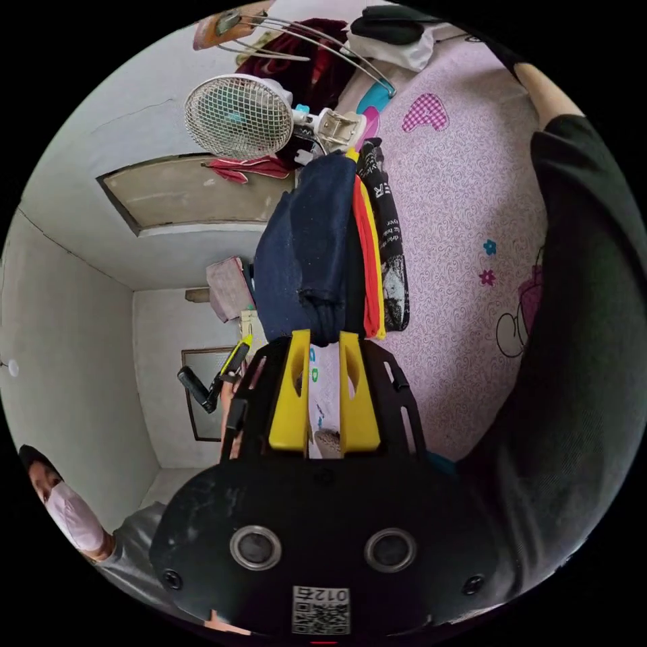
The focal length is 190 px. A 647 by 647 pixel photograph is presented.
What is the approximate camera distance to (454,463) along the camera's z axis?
398mm

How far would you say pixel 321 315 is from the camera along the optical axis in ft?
2.101

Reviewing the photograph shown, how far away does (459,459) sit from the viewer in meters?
0.388

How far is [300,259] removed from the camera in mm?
612

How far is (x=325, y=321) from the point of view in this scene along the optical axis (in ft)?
2.124

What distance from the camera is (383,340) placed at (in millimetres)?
688
